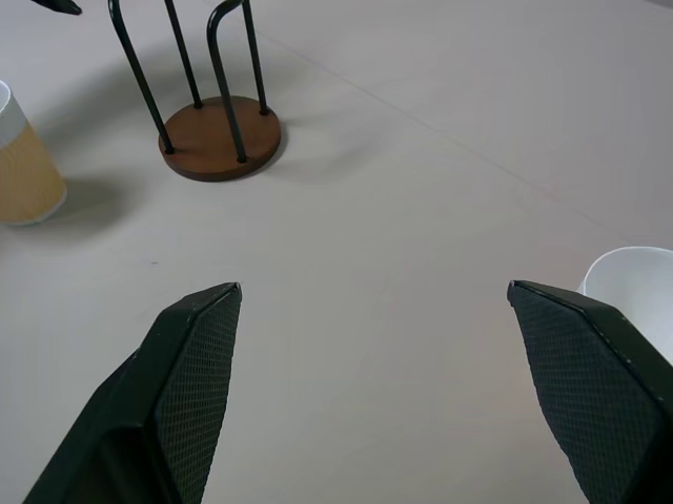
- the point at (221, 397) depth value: 3 in
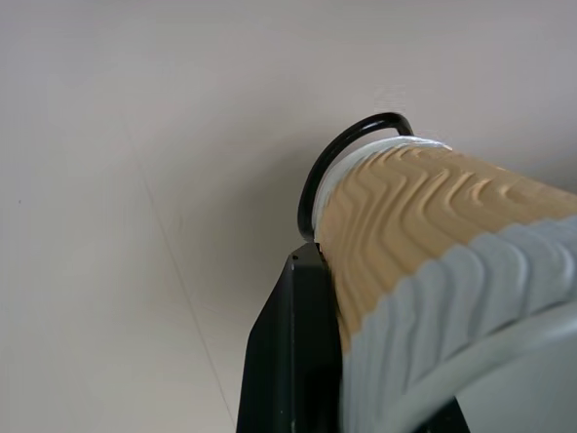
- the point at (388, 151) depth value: 4 in
